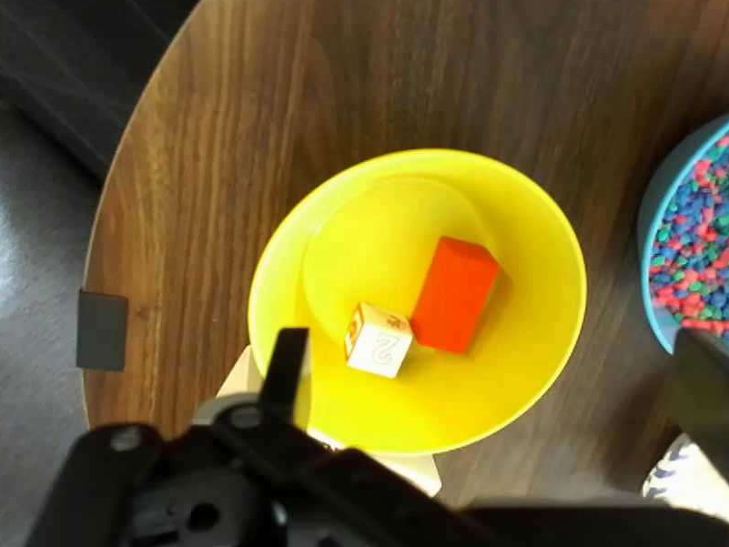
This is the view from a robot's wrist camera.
- Depth-wise, the spot at pixel x=76, y=460 or the marked cube at x=379, y=342: which comes first?
- The spot at pixel x=76, y=460
- Depth-wise, the spot at pixel x=322, y=36 or the spot at pixel x=55, y=167: which comes first?
- The spot at pixel x=322, y=36
- Depth-wise, the orange block at x=453, y=297 or the spot at pixel x=312, y=521: which comes first?
- The spot at pixel x=312, y=521
- Depth-wise, the spot at pixel x=524, y=392 or the spot at pixel x=339, y=540: which comes first?
- The spot at pixel x=339, y=540
- So how far away from us is the yellow bowl at x=386, y=233 in this picture?
- 39.2cm
- Compute the depth of the spot at pixel x=576, y=229 in camera coordinates.
- 41.1cm
